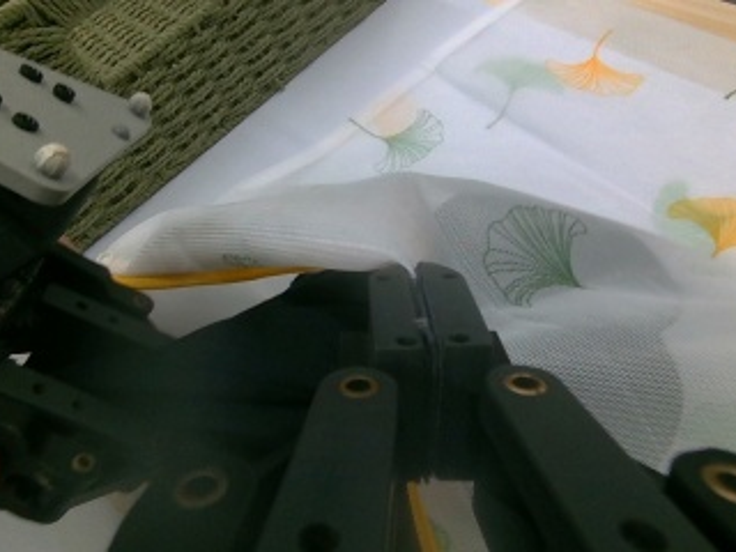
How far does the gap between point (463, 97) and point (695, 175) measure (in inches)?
5.31

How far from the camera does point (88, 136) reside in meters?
0.112

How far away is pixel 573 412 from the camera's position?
0.065 m

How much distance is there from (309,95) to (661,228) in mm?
227

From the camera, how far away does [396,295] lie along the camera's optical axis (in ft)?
0.329

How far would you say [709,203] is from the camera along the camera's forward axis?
0.244m

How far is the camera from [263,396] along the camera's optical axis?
12.2 centimetres

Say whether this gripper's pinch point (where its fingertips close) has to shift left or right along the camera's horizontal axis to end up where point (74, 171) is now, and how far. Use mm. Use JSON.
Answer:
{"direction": "left", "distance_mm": 69}

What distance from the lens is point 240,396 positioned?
0.123 meters

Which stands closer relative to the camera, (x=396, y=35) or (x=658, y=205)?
(x=658, y=205)

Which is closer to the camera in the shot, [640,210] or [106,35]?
[640,210]

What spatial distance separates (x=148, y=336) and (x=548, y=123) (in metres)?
0.240

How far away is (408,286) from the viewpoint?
10.8 centimetres

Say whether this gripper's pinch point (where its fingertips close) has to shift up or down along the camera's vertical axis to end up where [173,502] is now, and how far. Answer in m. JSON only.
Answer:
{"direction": "down", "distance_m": 0.018}

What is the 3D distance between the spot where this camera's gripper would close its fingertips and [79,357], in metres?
0.108

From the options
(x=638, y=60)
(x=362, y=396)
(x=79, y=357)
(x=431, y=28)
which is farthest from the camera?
(x=431, y=28)

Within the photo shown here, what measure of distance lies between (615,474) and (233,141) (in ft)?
1.035

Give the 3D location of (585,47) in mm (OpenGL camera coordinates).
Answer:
(137, 144, -312)

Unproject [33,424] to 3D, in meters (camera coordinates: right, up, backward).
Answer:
(-0.081, -0.036, -0.121)

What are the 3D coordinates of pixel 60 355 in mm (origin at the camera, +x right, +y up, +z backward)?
(-95, -25, -154)

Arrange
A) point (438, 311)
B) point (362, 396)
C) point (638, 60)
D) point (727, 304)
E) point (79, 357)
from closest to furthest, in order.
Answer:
point (362, 396), point (438, 311), point (79, 357), point (727, 304), point (638, 60)

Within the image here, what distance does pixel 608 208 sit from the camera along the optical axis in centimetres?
25.2

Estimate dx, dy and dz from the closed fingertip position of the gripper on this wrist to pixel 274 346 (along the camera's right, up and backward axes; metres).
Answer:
(-0.034, -0.013, -0.024)

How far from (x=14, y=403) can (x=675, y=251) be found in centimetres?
26.0

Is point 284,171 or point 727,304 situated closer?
point 727,304

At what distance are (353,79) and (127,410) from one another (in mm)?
274

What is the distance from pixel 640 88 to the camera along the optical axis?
28.8 cm
